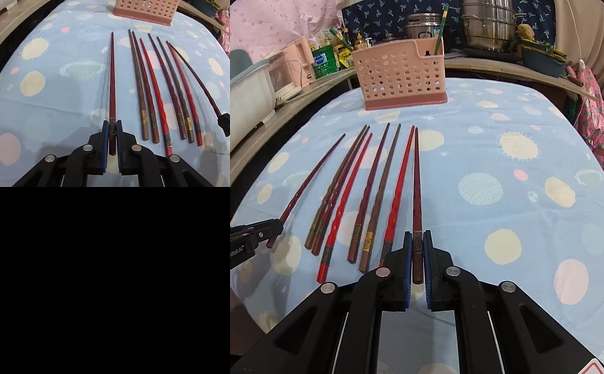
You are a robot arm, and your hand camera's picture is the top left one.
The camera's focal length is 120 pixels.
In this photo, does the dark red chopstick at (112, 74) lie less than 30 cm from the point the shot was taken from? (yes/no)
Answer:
yes
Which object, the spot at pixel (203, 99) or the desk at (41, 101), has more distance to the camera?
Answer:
The spot at pixel (203, 99) is the more distant one.
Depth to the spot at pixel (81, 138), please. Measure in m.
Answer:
0.138 m from the camera.
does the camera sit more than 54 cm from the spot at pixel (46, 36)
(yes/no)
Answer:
no
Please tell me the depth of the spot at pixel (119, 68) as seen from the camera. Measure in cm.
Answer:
About 20.0 cm from the camera.
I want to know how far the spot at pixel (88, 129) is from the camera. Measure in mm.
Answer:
It's roughly 145 mm from the lens.
